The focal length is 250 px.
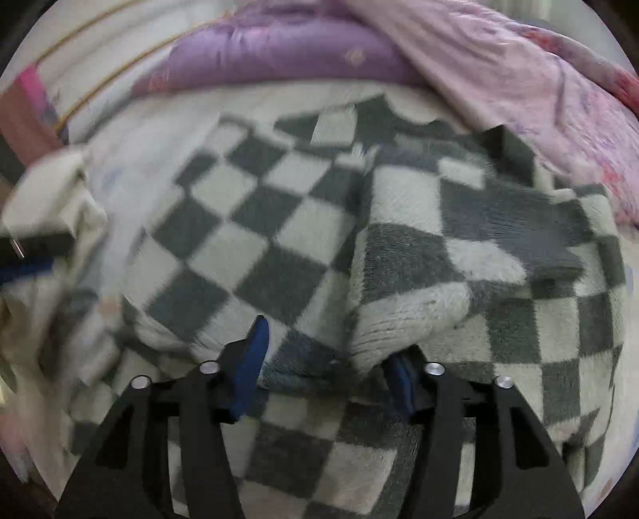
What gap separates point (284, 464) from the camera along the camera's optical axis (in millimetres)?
129

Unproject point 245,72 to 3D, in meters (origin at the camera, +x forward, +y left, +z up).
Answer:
(0.376, 0.152, 0.380)

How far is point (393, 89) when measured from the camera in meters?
0.320

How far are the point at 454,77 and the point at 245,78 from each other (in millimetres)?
390

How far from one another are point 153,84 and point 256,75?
1.350ft

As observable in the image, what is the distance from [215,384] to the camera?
72 millimetres

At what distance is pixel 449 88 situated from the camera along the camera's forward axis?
0.267 metres

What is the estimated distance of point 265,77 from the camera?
0.374m

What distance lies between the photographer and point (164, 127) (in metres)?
0.374

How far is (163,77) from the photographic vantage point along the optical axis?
443 millimetres

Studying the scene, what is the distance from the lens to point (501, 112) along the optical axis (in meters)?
0.238

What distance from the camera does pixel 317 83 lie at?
0.357 m

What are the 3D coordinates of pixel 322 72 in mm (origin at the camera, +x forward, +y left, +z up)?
(351, -5, 338)

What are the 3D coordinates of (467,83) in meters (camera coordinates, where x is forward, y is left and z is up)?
(0.253, -0.229, 0.272)

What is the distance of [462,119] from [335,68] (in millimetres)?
238
